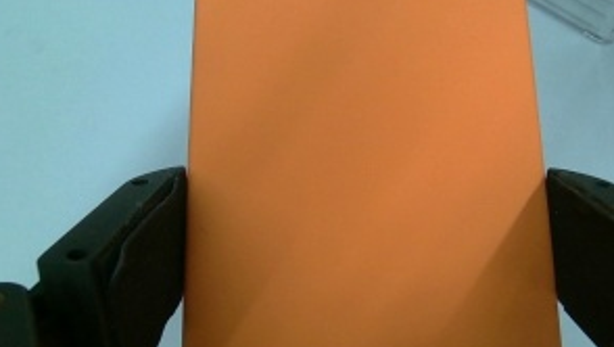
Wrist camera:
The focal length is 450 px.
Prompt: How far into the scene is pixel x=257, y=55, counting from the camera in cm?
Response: roughly 9.4 centimetres

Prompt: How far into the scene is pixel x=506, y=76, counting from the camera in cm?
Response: roughly 9.0 centimetres

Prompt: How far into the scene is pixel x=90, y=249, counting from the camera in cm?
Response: roughly 6.5 centimetres

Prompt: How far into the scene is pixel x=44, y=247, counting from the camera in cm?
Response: roughly 23.6 centimetres

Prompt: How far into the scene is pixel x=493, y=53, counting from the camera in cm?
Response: roughly 9.1 centimetres

